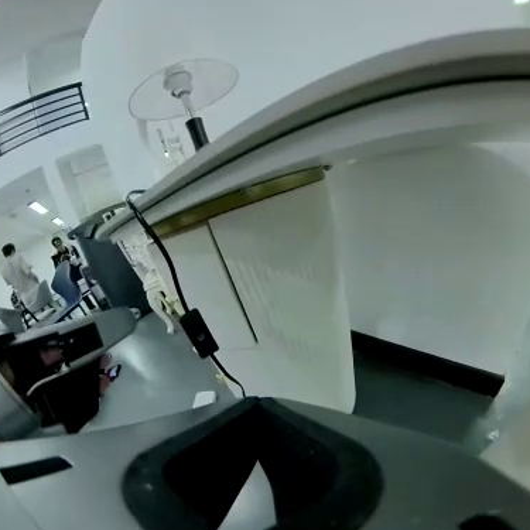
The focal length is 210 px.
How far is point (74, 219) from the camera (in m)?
2.50
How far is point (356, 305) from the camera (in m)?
0.77
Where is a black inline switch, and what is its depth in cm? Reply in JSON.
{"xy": [192, 324], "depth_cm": 24.4}
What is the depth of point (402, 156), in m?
0.40
